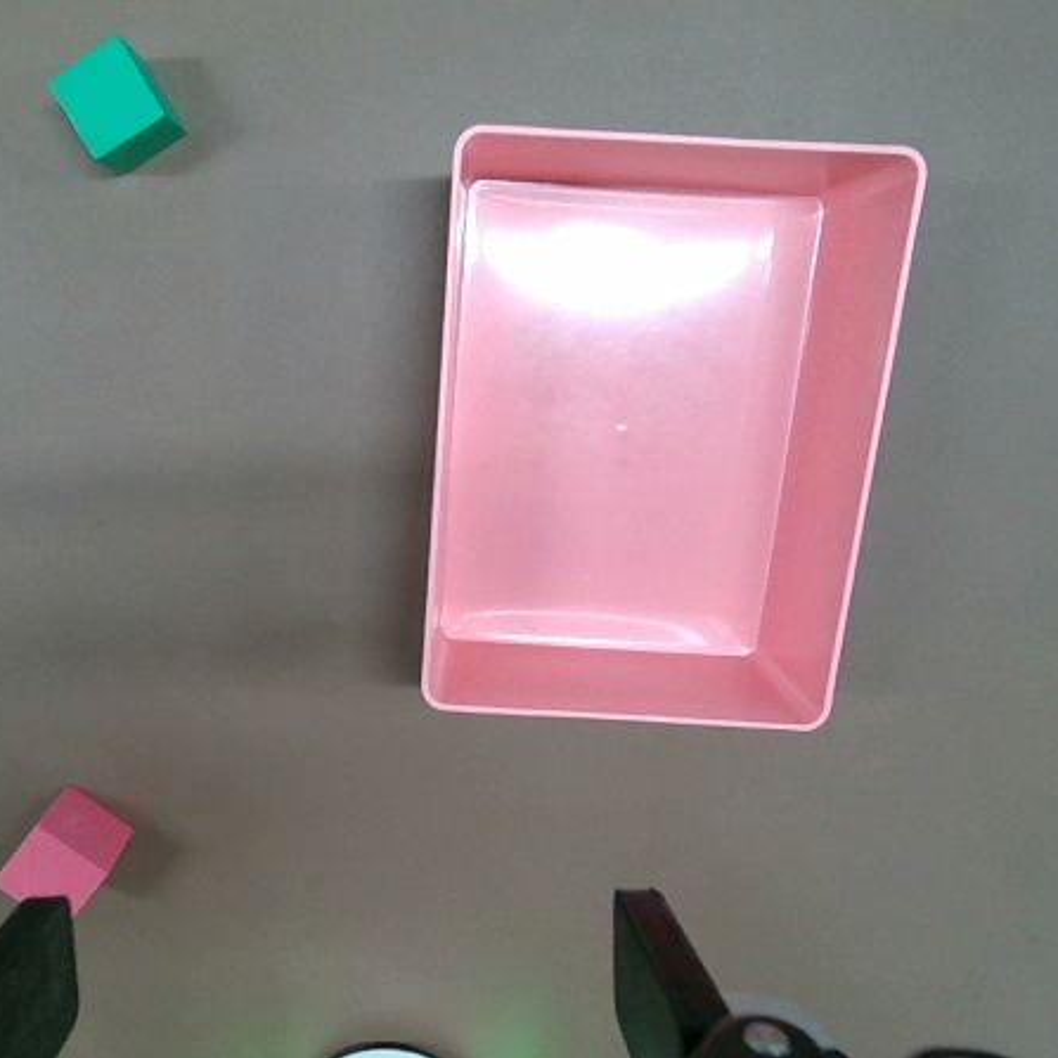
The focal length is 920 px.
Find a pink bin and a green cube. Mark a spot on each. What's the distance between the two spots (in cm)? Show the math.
Pink bin: at (675, 306), depth ≈ 57.5 cm
Green cube: at (107, 93), depth ≈ 51.0 cm
Difference across the image ≈ 35.2 cm
Depth difference = 57.5 − 51.0 = 6.5 cm
Total distance = √(difference across the image² + depth difference²) = √(35.2² + 6.5²) = 35.8 cm
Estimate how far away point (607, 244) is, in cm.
56.6
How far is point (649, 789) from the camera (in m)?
0.66
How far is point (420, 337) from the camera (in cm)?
58.7
